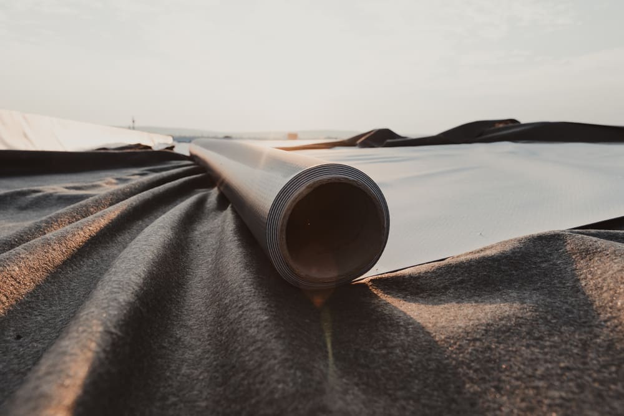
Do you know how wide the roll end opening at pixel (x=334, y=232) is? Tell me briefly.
About 165 millimeters across.
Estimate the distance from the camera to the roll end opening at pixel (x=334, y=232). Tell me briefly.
739 millimeters, roughly.
